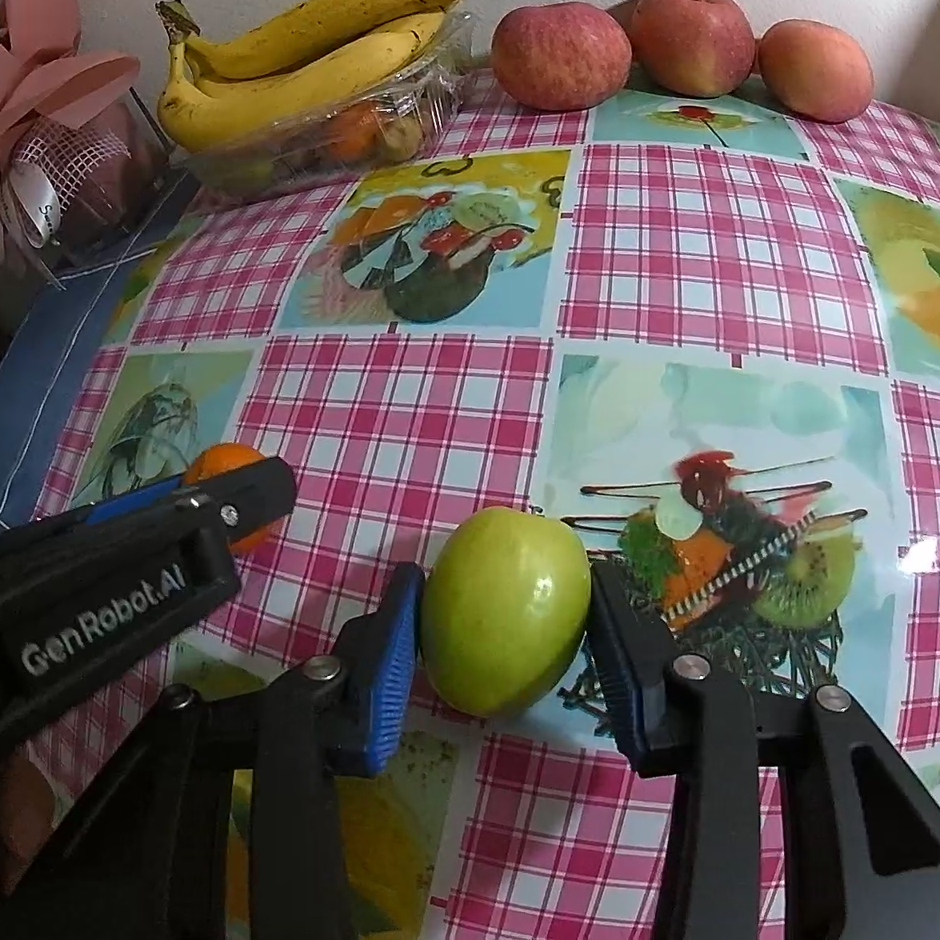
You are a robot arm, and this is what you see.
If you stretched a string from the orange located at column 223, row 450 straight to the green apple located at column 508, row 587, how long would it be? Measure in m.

0.105

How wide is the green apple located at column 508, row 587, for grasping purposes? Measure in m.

0.036

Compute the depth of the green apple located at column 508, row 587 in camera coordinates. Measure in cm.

9.8

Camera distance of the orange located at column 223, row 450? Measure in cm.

14.1

